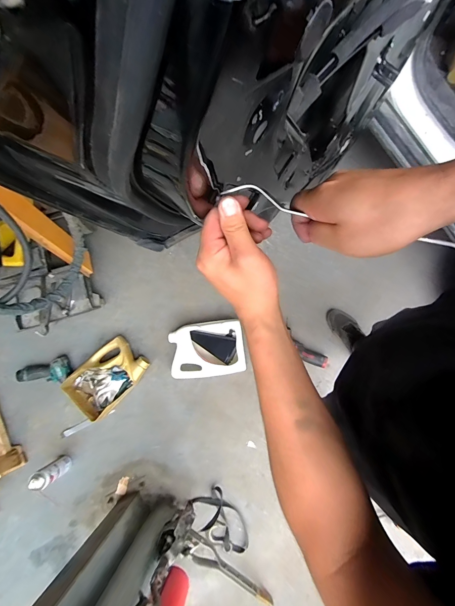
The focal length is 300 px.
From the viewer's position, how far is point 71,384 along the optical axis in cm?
128.0

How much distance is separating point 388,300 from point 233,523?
107.6cm

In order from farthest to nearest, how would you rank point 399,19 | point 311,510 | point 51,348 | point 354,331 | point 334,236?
point 51,348, point 354,331, point 399,19, point 311,510, point 334,236

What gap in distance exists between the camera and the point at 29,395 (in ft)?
4.282

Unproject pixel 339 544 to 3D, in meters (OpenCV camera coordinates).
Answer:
(0.090, 0.192, 0.244)

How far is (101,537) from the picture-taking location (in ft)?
3.279

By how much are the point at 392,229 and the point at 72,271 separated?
111.2 centimetres

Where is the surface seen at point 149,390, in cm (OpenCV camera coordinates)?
(-32.4, 36.2, 130.4)

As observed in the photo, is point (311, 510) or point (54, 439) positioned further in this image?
point (54, 439)

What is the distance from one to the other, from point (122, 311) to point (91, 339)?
170mm

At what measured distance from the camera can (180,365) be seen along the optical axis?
1.246 meters

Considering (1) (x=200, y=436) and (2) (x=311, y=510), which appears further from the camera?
(1) (x=200, y=436)

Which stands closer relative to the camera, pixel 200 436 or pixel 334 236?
pixel 334 236

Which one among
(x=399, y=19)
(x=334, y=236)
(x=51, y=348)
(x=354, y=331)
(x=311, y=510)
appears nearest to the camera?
(x=334, y=236)

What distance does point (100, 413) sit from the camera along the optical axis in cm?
124.0

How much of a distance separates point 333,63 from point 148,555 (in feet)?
4.114

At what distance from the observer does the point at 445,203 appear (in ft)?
0.583

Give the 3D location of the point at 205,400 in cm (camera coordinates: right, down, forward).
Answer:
(-8.7, 39.9, 127.2)

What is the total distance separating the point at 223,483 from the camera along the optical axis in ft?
4.032

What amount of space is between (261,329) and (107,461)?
4.159 feet

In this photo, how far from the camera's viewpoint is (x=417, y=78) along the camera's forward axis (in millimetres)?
910

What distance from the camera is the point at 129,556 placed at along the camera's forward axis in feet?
3.188

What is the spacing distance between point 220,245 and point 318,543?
0.264m
